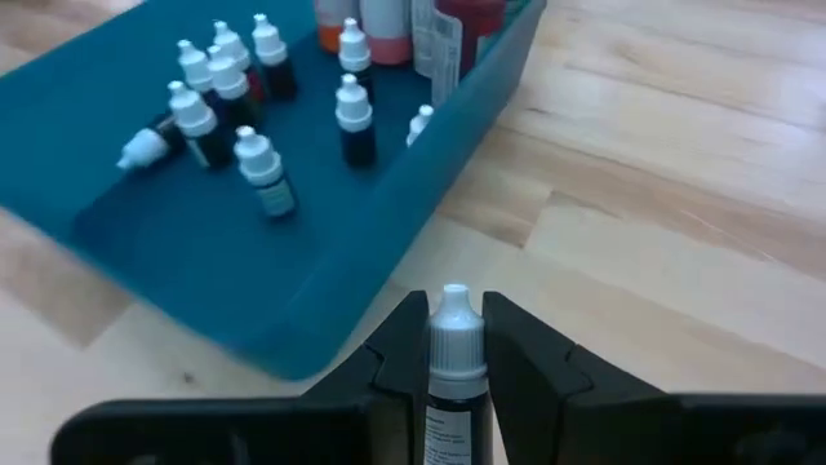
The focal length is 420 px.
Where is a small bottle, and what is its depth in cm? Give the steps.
Pixel: (354, 110)
Edges: (338, 122), (371, 118)
Size in pixels = √((371 - 338)² + (122 - 118)²) = 33 px
Real size ≈ 1.7 cm
Depth = focal length · real size / size in pixels = 420 · 1.7 / 33 = 21.6 cm
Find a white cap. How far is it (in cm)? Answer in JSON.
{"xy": [354, 51], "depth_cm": 23.9}
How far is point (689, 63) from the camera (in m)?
0.286
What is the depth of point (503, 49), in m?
0.195
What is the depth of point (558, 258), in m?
0.197
